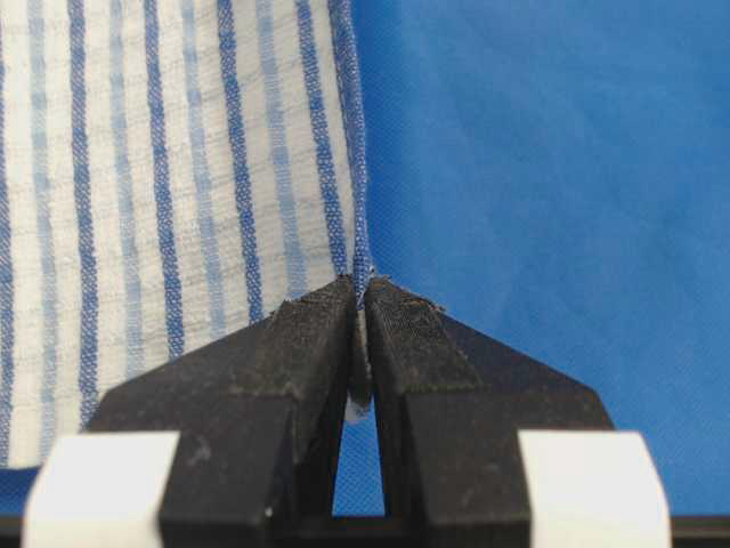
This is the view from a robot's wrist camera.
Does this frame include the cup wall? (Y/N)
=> N
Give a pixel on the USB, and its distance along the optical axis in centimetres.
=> I can't tell, because I don't see any USB.
